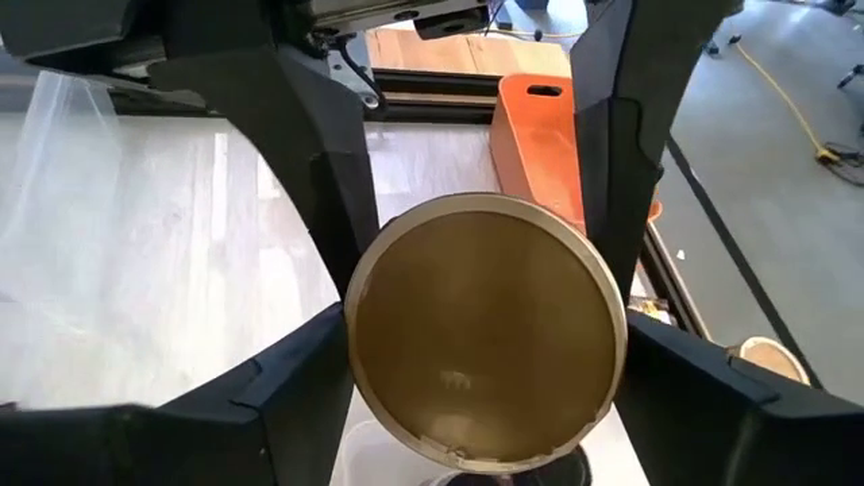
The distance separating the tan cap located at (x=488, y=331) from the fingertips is 15 mm.
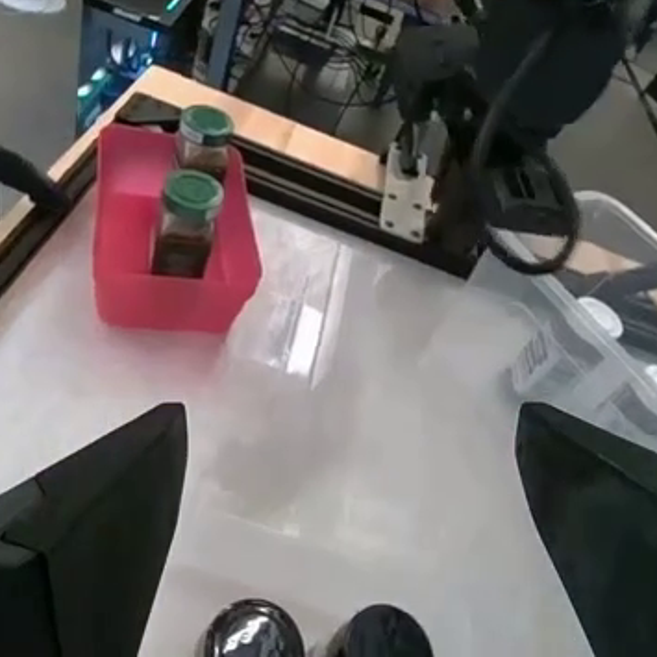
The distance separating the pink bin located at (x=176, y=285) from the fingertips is 359 mm.
